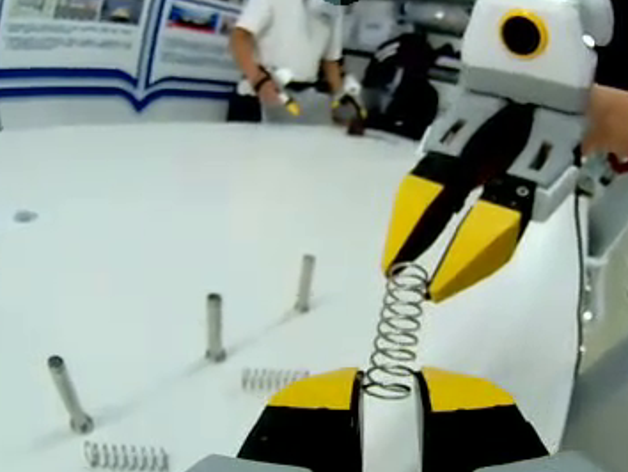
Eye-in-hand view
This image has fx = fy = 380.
Does the camera see pixel (314, 48) at a greater distance than pixel (554, 350)? Return a boolean. Answer: true
How far from the camera would you say pixel (236, 137) is, in millimeters? Digits only. Answer: 1074
How far away from the viewer does pixel (141, 270) sit, in millimeters? Digits only. Answer: 372
Work out which of pixel (543, 412) and pixel (66, 160) is closer to the camera. Answer: pixel (543, 412)
Please verify whether the lens is less than 870 millimetres from pixel (180, 279). Return a boolean. Answer: true
